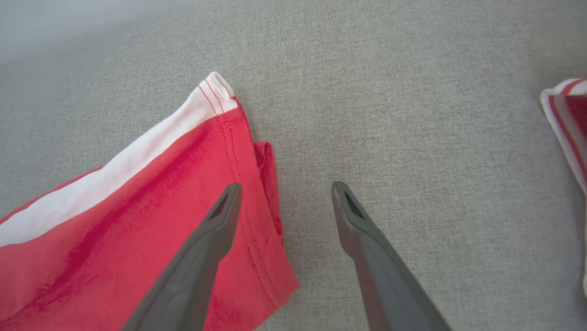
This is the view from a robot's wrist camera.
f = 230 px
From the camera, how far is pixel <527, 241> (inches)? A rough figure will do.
5 inches

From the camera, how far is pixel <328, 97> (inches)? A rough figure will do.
7 inches

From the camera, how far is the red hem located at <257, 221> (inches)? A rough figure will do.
6 inches

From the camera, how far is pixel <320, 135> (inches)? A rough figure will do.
6 inches

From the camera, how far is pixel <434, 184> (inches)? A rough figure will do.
5 inches

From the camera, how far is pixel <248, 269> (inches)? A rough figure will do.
6 inches

